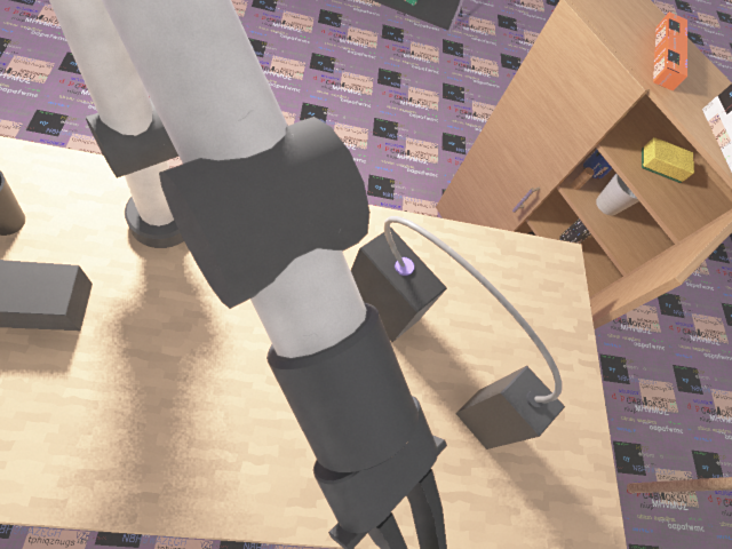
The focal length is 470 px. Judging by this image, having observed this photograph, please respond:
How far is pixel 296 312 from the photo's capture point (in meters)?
0.228

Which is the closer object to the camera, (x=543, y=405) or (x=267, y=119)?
(x=267, y=119)

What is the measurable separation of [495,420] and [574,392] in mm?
207

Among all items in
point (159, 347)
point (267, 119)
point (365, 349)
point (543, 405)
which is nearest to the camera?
point (267, 119)

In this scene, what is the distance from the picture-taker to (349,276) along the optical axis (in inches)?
9.74

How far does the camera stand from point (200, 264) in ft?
0.796

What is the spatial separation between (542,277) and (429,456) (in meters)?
0.588

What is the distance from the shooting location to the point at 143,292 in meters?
0.656

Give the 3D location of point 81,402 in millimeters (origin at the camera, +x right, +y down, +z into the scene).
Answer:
(-349, 157, 582)

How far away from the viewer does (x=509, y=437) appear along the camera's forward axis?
0.589 m

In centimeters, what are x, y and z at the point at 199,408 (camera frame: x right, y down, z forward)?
(-21.3, 17.2, 60.6)

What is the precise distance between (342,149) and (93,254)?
22.78 inches

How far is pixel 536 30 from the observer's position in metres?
2.337

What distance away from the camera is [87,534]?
1.107 meters

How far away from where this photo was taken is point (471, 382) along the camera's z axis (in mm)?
698

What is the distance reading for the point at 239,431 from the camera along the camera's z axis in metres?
0.604

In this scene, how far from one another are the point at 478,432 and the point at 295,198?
0.538 metres

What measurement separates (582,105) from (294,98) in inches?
43.73

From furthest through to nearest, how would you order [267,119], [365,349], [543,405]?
[543,405] → [365,349] → [267,119]

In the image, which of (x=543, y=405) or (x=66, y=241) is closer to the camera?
(x=543, y=405)

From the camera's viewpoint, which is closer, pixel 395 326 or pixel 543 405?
pixel 543 405

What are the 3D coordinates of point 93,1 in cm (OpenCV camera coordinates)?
(-23.2, -23.2, 40.4)
